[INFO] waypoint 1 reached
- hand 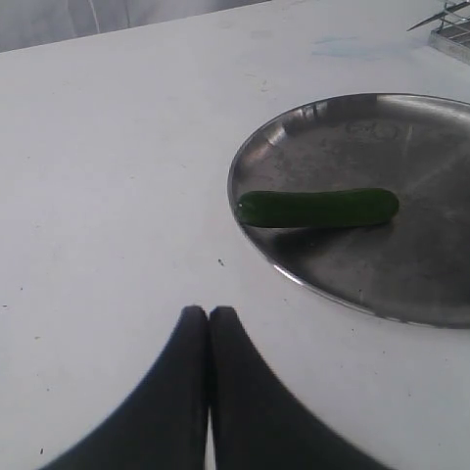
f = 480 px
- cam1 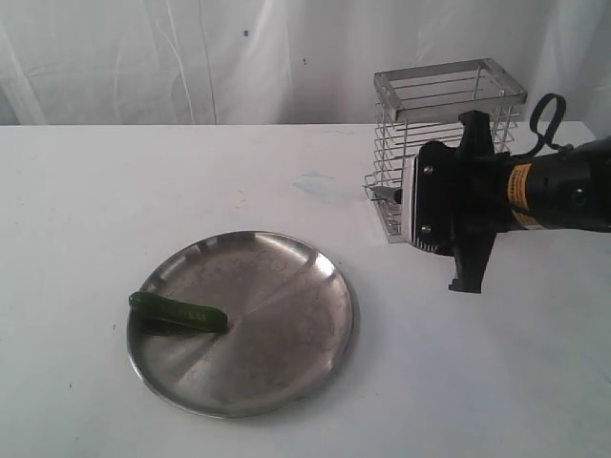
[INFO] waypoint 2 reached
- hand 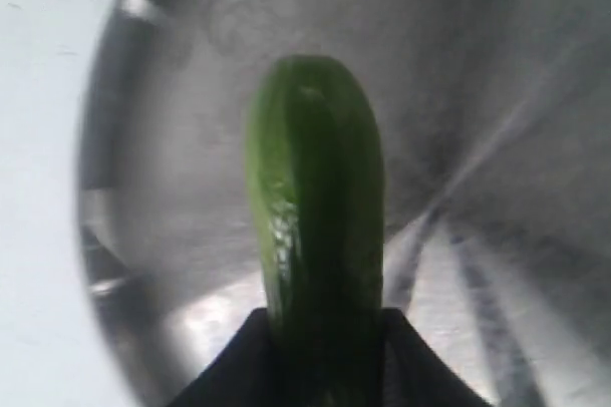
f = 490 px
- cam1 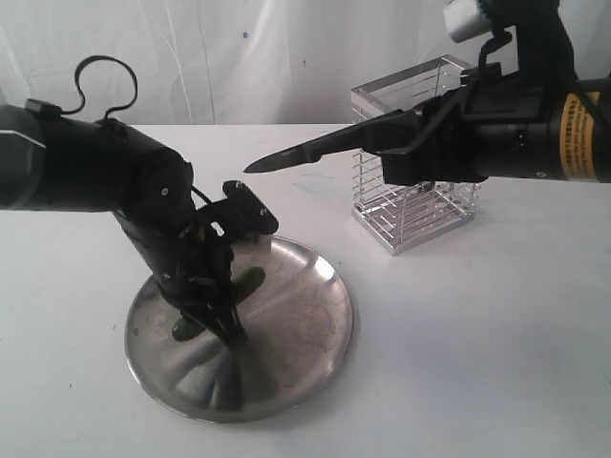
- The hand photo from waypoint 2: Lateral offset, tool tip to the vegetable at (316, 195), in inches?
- Left: 0.1 inches.
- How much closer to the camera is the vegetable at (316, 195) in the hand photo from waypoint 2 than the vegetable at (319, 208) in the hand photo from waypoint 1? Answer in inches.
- 8.8 inches.
